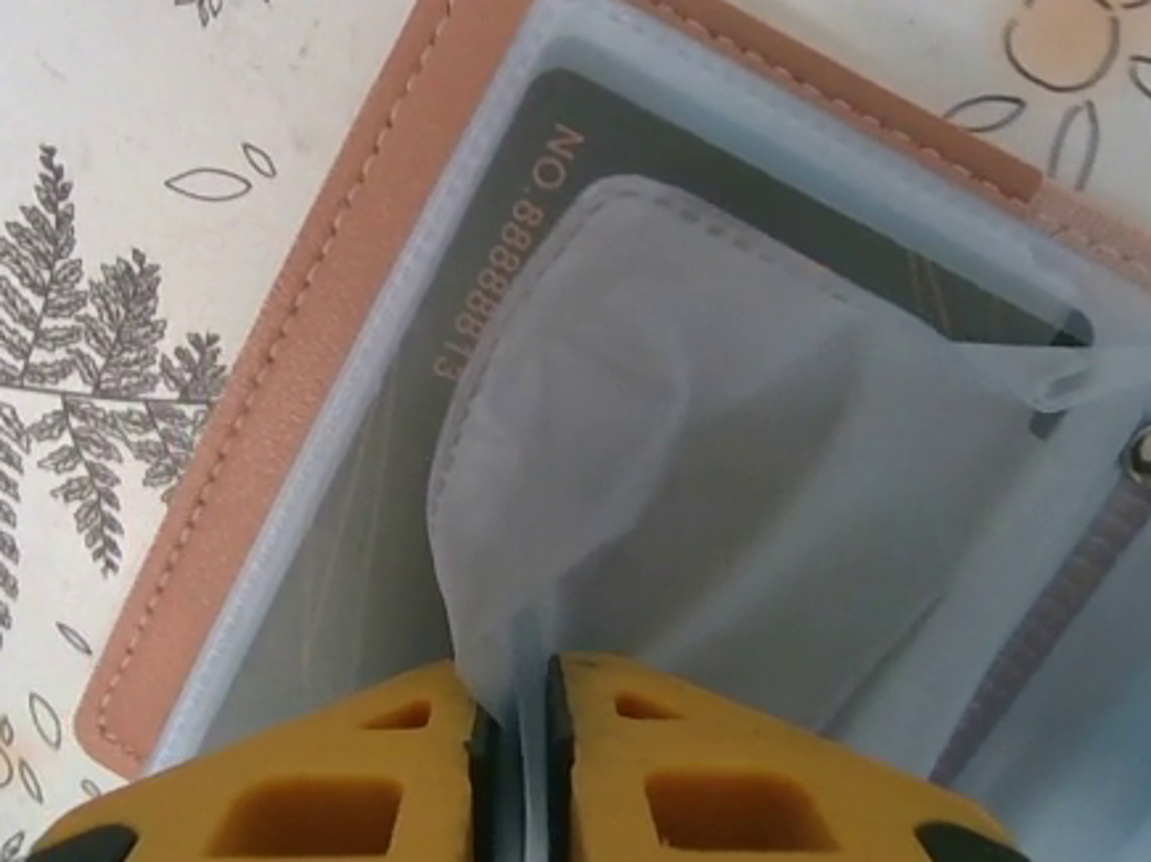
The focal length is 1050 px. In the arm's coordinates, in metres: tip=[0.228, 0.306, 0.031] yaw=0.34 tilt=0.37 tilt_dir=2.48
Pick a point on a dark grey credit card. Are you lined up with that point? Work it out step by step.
Dark grey credit card: pixel (652, 165)
Where the gripper would land: (522, 710)
Offset right in the image ≈ 0.010 m
Offset up in the image ≈ 0.049 m
Image right, in the arm's axes = (cos(yaw), sin(yaw)) = (cos(0.34), sin(0.34)) = (0.943, 0.333)
Image up, in the arm's axes = (-sin(yaw), cos(yaw)) = (-0.333, 0.943)
Move = offset right × image right + offset up × image up = 0.010 × (0.943, 0.333) + 0.049 × (-0.333, 0.943) = (-0.007, 0.050) m
New position = tip + move = (0.228, 0.306) + (-0.007, 0.050) = (0.221, 0.356) m
Length of the move = √((-0.007)² + 0.050²) = 0.050 m
Lined up (within 0.02 m)? 0.050 ≥ 0.02, so no
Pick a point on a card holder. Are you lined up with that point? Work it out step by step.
Card holder: pixel (292, 392)
Where the gripper would land: (522, 710)
Offset right in the image ≈ -0.028 m
Offset up in the image ≈ 0.026 m
Image right, in the arm's axes = (cos(yaw), sin(yaw)) = (cos(0.34), sin(0.34)) = (0.943, 0.333)
Image up, in the arm's axes = (-sin(yaw), cos(yaw)) = (-0.333, 0.943)
Move = offset right × image right + offset up × image up = -0.028 × (0.943, 0.333) + 0.026 × (-0.333, 0.943) = (-0.035, 0.015) m
New position = tip + move = (0.228, 0.306) + (-0.035, 0.015) = (0.193, 0.321) m
Length of the move = √((-0.035)² + 0.015²) = 0.038 m
Lined up (within 0.02 m)? 0.038 ≥ 0.02, so no
